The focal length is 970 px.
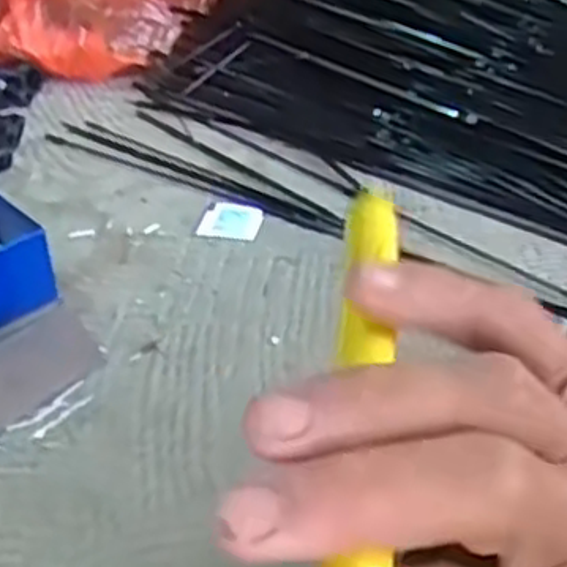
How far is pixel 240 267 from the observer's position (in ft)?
1.837

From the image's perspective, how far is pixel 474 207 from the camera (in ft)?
1.944

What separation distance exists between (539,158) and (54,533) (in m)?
0.362

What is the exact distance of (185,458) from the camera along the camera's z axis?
43.7 centimetres

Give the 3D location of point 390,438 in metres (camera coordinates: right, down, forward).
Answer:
(0.019, 0.027, 0.170)

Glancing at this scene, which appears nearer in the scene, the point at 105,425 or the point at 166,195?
the point at 105,425

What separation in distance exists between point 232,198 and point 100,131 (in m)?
0.150

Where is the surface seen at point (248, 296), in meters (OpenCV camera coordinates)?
(-0.019, 0.007, 0.539)

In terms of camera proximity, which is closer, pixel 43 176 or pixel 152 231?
pixel 152 231

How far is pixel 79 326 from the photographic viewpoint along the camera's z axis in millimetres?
496

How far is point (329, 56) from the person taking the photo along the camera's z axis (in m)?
0.714

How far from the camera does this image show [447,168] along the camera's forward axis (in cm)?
61.4

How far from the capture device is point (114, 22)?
2.553ft

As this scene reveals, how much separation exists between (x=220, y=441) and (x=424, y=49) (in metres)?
0.370

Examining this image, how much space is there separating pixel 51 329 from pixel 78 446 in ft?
0.215

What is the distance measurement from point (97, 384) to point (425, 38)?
372 millimetres

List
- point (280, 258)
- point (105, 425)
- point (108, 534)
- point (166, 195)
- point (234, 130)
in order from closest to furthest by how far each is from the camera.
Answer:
point (108, 534) → point (105, 425) → point (280, 258) → point (166, 195) → point (234, 130)

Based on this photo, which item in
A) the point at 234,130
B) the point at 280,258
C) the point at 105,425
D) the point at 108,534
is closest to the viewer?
the point at 108,534

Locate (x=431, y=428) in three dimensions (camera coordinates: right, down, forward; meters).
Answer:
(0.026, 0.025, 0.172)

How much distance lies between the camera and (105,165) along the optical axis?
0.669 metres

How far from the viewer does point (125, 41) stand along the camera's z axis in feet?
2.530

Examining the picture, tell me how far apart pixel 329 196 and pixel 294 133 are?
0.289 ft

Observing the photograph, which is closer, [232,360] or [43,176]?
[232,360]
